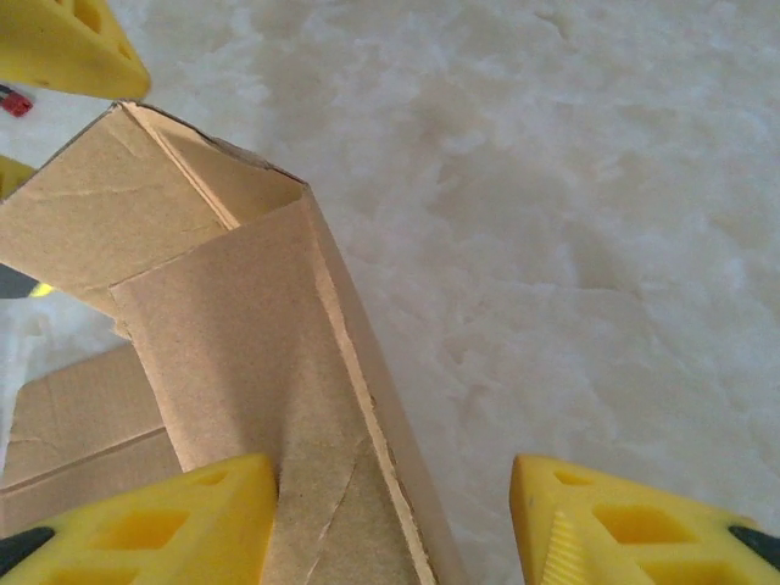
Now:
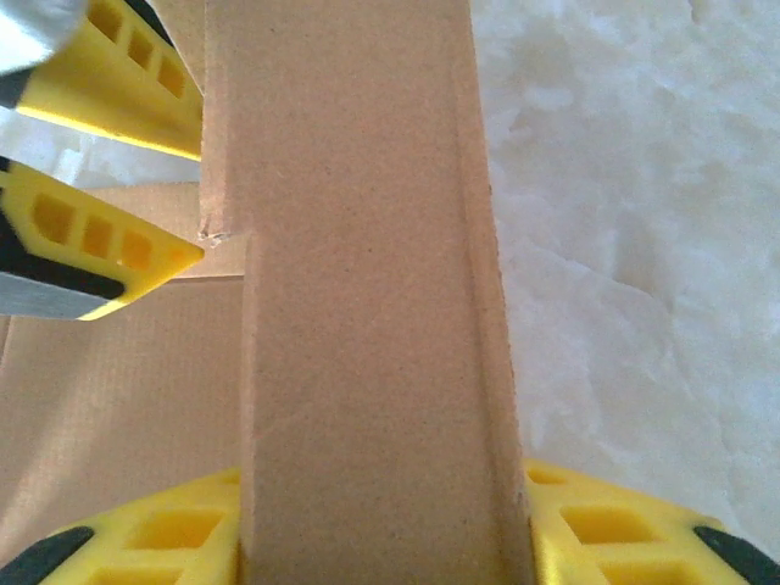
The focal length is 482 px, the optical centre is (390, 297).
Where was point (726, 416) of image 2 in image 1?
[726, 378]
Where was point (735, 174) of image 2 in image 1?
[649, 158]
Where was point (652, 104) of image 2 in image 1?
[555, 119]
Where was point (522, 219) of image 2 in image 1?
[478, 261]
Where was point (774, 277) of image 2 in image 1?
[717, 237]
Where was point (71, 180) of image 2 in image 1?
[41, 365]
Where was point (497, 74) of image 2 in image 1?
[410, 137]
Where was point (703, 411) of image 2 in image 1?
[704, 381]
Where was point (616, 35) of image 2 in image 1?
[501, 70]
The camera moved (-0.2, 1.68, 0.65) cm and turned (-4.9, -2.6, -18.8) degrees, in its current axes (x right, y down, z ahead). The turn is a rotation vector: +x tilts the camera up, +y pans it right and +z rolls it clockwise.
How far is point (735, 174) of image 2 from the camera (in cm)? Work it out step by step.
Match in image 1: (649, 158)
Lens distortion: small
Without the rotation = (649, 158) rotated by (4.9, 2.6, 18.8) degrees = (723, 209)
Parallax in y = 209 - 174 = 35 px
Pixels from centre = 209 - 297 = -88 px
Depth = (focal length * move down - pixels from centre * move ahead) / parallax = (482 * 1.68 - (-88) * 0.65) / 35 = (809.76 - (-57.2)) / 35 = 866.96 / 35 = 24.8 cm
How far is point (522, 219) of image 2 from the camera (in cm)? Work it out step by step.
Match in image 1: (478, 261)
Lens distortion: small
Without the rotation = (478, 261) rotated by (4.9, 2.6, 18.8) degrees = (515, 254)
Parallax in y = 254 - 219 = 35 px
Pixels from centre = 254 - 297 = -43 px
Depth = (focal length * move down - pixels from centre * move ahead) / parallax = (482 * 1.68 - (-43) * 0.65) / 35 = (809.76 - (-27.95)) / 35 = 837.71 / 35 = 23.9 cm
